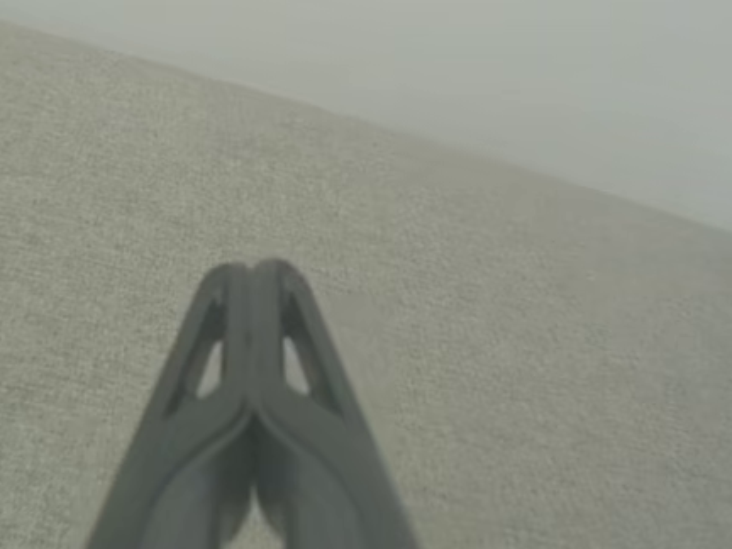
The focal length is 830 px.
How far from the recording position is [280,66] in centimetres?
66.6

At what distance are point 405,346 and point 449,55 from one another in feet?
1.400

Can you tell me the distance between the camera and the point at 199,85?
17.43 inches

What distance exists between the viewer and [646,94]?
0.726 meters

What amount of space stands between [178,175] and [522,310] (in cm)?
15.7

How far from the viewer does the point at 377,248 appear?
0.359 metres

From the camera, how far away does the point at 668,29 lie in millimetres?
694

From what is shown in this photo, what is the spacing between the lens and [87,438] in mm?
226

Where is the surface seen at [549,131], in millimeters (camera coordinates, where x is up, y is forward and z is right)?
(126, 733, 159)

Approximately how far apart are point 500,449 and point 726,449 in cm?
10.7

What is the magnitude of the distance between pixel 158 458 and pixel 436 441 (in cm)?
21.2

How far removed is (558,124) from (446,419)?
497mm

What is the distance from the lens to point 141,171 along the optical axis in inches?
13.38

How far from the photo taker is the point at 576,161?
2.472 ft

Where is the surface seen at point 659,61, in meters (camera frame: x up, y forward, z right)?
(0.179, 0.710, 0.245)

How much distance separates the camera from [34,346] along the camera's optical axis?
0.797 feet

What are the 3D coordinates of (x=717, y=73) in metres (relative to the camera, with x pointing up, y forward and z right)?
(0.172, 0.723, 0.297)
